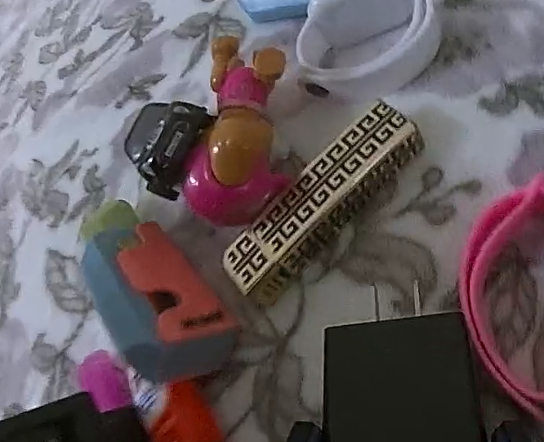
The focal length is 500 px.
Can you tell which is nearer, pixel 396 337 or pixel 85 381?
pixel 396 337

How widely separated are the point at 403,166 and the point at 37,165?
0.26m

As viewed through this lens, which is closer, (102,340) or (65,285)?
(102,340)

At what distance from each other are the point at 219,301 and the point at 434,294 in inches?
3.20

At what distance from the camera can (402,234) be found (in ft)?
0.53

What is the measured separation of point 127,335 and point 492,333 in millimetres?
114

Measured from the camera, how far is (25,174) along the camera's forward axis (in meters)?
0.33

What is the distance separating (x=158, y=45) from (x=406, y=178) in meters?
0.20

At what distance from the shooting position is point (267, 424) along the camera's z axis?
0.16 meters

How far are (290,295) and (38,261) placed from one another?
175 millimetres

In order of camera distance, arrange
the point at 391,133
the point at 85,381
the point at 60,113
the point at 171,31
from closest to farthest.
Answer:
the point at 391,133, the point at 85,381, the point at 171,31, the point at 60,113

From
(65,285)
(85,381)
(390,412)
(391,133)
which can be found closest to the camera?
(390,412)

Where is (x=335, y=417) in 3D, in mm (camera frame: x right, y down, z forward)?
(14, 48, 116)

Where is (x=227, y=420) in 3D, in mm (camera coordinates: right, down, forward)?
(-18, 68, 166)

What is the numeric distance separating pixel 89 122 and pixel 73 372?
0.512ft

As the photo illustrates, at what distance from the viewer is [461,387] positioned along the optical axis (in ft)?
0.34

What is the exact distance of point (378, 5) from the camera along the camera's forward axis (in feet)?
0.62

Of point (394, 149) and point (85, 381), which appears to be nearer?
point (394, 149)

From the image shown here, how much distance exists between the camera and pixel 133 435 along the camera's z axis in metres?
0.16

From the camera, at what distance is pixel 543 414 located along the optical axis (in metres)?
0.11

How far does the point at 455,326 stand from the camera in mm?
116

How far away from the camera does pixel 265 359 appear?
0.17 metres

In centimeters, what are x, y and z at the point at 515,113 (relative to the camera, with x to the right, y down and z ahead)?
(8.2, -4.0, 15.8)
